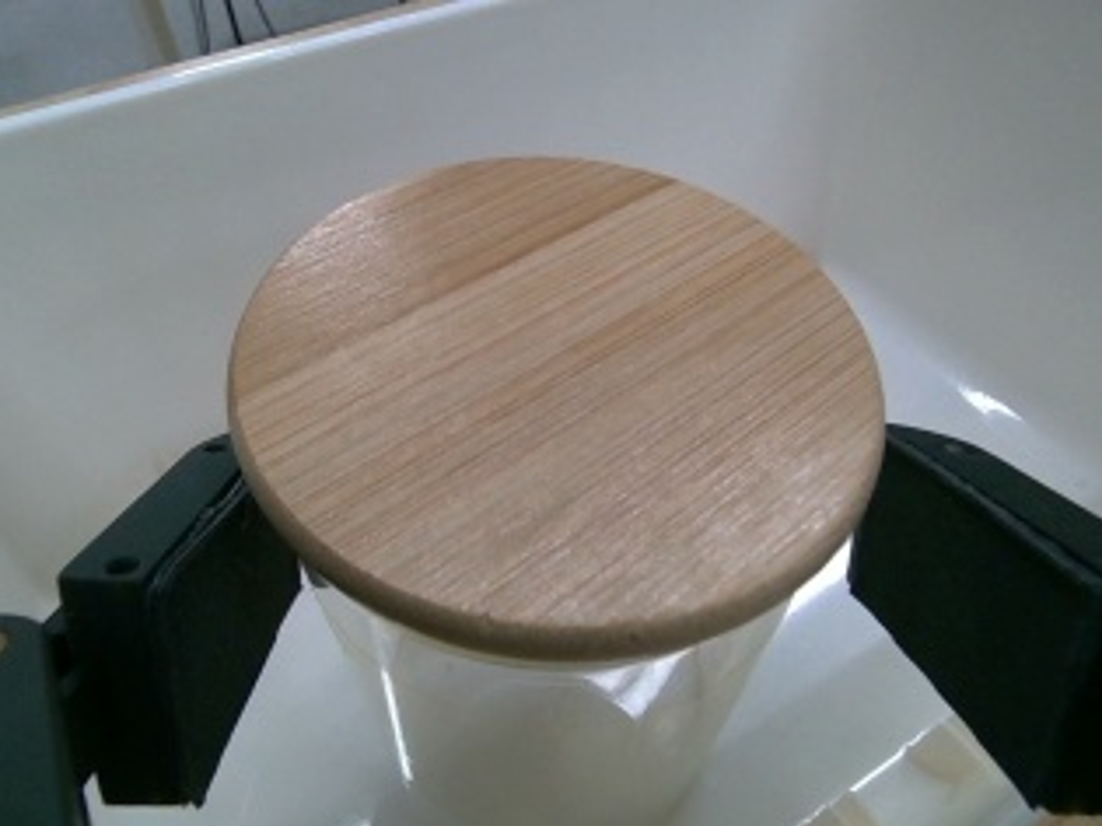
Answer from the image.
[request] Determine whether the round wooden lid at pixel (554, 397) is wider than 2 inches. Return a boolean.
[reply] true
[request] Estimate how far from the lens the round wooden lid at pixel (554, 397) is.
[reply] 0.074 meters
